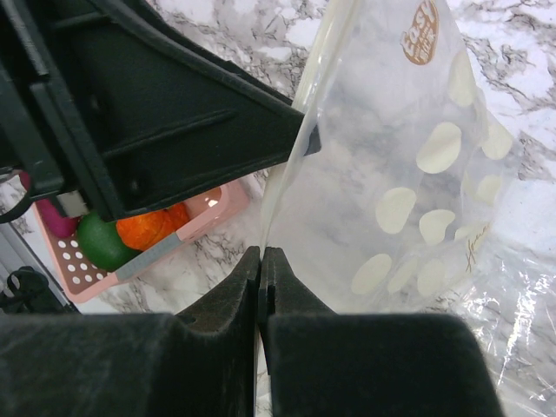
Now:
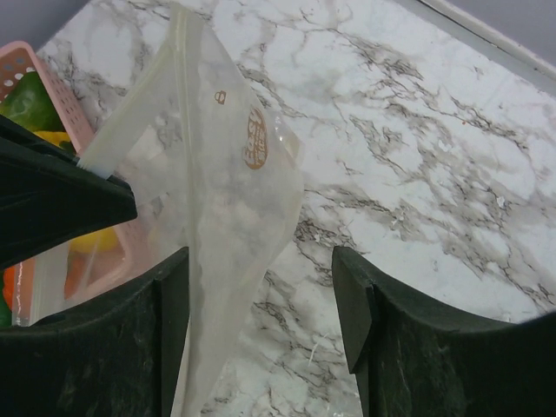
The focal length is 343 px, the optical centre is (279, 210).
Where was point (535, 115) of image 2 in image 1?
out of view
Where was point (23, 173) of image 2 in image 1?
moved
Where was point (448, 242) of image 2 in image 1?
out of view
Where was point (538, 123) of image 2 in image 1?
out of view
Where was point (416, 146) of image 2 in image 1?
[546, 66]
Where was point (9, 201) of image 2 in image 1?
moved
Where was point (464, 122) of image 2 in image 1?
out of view
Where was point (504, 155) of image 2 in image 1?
out of view
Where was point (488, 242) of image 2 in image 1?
out of view
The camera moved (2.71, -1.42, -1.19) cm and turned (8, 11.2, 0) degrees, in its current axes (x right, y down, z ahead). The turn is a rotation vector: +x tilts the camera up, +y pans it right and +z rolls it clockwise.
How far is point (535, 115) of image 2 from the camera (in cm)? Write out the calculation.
Same point in image 1: out of view, so can't triangulate
Estimated depth ≈ 39.2 cm
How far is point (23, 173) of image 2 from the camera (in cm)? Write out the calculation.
Same point in image 1: it moved, so can't triangulate
Estimated depth ≈ 12.3 cm
